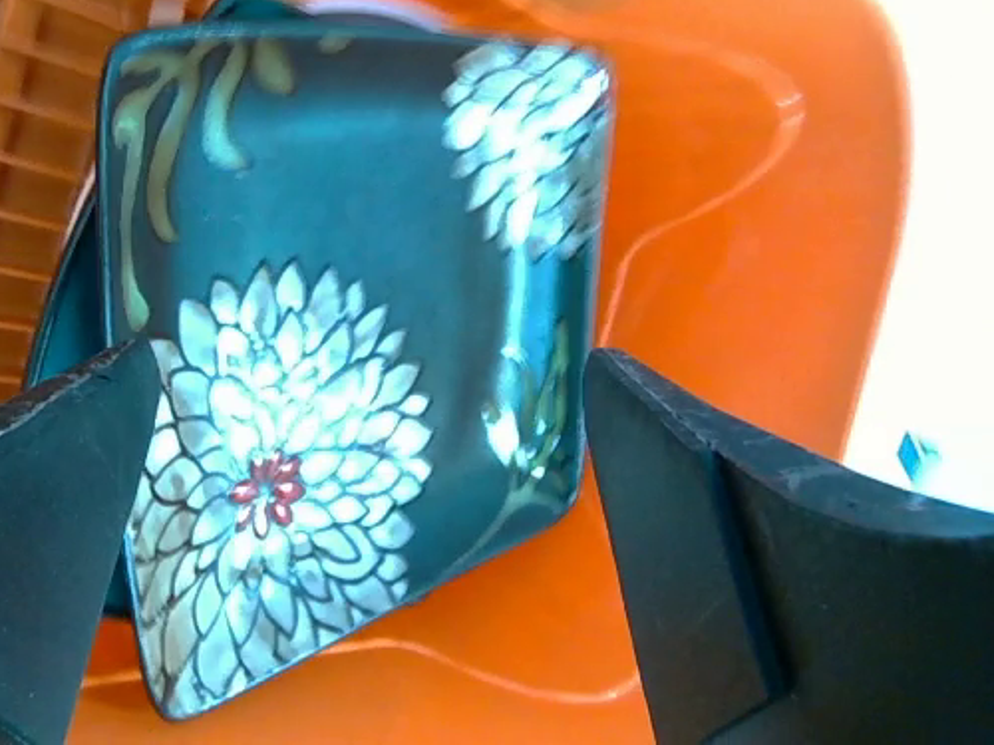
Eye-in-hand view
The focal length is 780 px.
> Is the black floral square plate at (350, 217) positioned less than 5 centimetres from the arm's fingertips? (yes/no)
No.
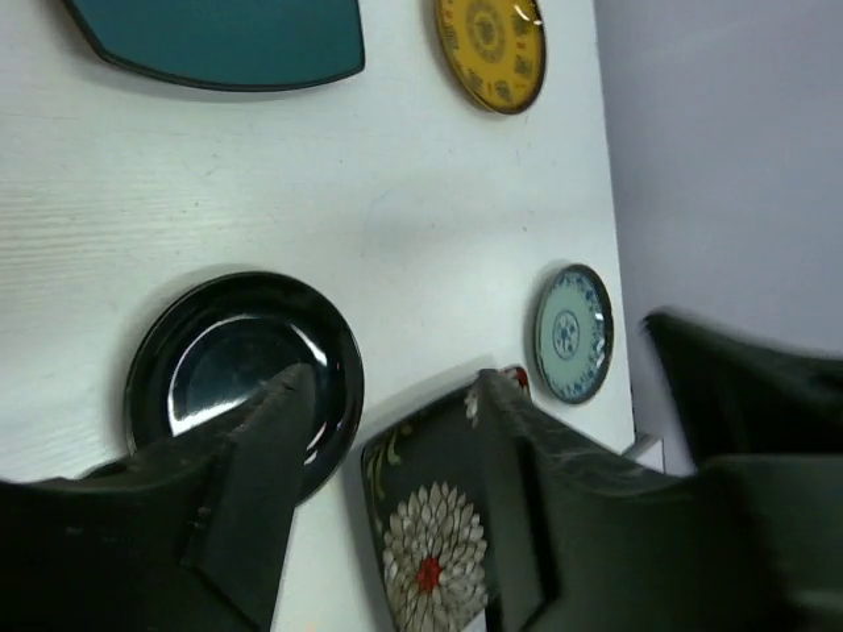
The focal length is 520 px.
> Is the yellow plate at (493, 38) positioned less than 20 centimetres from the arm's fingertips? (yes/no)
No.
